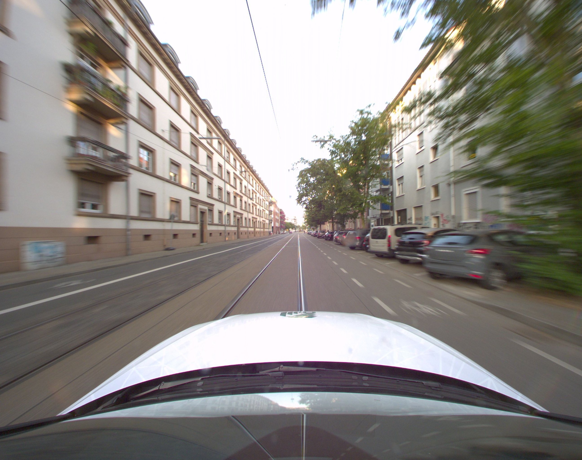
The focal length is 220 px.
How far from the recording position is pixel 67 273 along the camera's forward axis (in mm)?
8019

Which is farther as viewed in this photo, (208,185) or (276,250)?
(208,185)

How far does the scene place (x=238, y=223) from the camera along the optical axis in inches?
1543

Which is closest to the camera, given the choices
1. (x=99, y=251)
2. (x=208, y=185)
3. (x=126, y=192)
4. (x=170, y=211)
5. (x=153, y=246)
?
(x=99, y=251)

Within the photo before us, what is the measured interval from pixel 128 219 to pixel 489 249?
1712cm

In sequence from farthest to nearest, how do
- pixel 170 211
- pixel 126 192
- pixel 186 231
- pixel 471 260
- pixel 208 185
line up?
pixel 208 185, pixel 186 231, pixel 170 211, pixel 126 192, pixel 471 260

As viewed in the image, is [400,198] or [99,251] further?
[400,198]

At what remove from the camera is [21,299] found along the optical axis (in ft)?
16.4

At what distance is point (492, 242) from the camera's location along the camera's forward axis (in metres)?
5.69

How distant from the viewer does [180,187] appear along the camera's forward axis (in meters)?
19.5

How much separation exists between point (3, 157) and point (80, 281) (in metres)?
5.60

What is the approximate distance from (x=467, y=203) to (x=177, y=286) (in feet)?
54.0

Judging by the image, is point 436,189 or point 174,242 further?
point 174,242

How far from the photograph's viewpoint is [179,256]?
13.4 meters

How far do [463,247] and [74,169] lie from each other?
1555 centimetres

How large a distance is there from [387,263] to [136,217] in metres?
15.2

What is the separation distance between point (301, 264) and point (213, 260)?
4850 mm

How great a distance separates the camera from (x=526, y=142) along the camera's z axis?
3.95 m

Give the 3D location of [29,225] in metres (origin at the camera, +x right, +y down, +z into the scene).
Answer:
(-10.43, -0.12, 8.54)

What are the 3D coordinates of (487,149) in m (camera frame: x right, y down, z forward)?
(3.93, -1.61, 4.45)

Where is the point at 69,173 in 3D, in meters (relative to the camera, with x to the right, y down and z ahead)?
(-10.39, -2.48, 10.01)

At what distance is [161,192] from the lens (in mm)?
16850

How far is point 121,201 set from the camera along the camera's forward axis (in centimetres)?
1301
